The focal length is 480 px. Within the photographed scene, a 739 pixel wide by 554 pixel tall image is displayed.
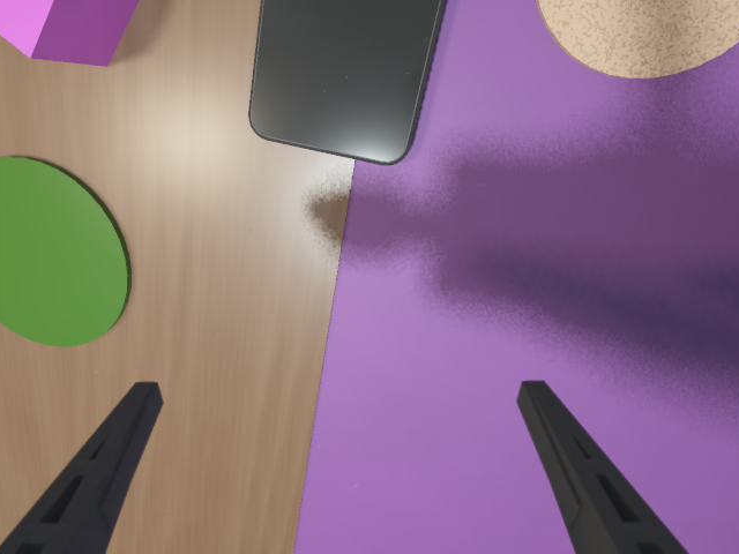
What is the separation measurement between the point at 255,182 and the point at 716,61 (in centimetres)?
18.4

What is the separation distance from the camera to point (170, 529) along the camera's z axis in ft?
0.98

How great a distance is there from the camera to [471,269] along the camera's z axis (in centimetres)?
22.0

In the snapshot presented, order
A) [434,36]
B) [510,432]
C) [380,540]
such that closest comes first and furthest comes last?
[434,36], [510,432], [380,540]

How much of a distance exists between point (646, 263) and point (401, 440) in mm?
143

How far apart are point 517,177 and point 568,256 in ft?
0.14

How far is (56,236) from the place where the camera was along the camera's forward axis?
0.23 metres

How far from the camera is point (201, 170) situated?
0.22m

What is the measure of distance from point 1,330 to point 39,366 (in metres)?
0.03

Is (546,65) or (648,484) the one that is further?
(648,484)

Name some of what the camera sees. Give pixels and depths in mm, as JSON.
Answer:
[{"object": "coaster", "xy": [39, 251], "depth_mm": 238}]

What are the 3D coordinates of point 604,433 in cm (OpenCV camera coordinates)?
(11.3, 7.6, 23.9)

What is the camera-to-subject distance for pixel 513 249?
0.703 ft

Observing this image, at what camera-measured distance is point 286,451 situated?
0.27 m

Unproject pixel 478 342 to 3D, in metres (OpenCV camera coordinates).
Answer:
(0.051, 0.031, 0.231)

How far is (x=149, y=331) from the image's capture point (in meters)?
0.25

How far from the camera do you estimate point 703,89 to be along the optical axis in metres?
0.19

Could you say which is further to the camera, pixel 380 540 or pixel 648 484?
pixel 380 540
